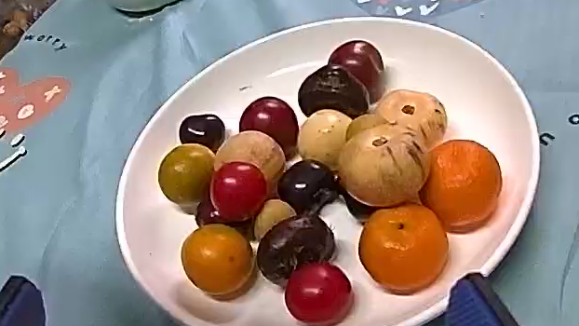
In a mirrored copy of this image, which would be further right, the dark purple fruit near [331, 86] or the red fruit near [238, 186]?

the red fruit

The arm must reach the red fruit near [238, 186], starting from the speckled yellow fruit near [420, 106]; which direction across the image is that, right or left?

left

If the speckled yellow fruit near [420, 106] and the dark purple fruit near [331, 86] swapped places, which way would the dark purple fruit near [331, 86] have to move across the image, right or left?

right

